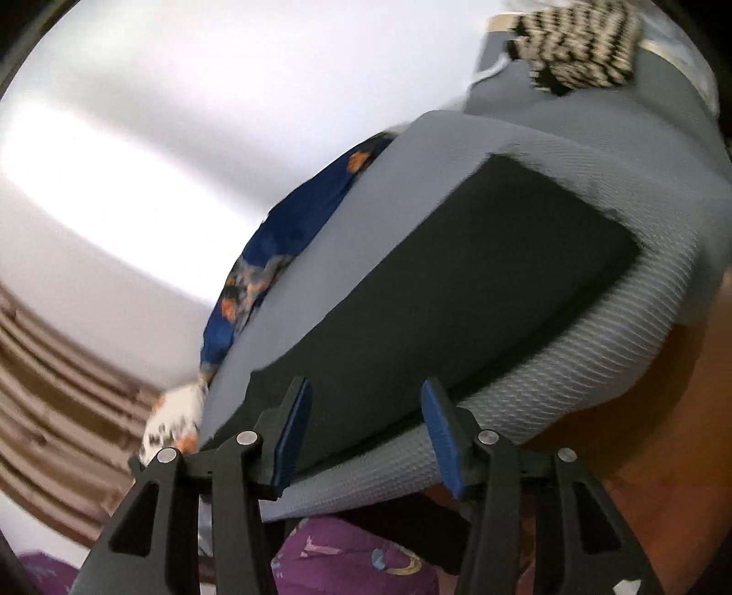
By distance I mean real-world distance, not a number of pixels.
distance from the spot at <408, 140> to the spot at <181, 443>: 1108 mm
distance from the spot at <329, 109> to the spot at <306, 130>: 70 mm
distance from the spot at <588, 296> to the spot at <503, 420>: 96 mm
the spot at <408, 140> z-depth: 469 mm
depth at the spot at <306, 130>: 523 mm
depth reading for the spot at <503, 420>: 152 mm
